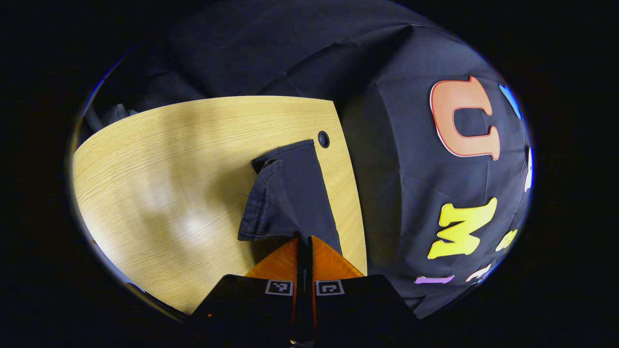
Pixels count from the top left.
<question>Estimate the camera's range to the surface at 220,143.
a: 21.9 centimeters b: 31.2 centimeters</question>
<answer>a</answer>
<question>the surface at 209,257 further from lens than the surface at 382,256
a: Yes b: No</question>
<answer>b</answer>
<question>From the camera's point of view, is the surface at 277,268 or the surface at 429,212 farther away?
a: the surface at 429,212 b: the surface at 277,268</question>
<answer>a</answer>
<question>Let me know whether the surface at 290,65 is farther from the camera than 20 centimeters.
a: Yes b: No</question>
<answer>a</answer>
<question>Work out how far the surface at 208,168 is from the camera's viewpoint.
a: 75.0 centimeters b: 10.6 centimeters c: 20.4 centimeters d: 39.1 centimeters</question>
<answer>c</answer>
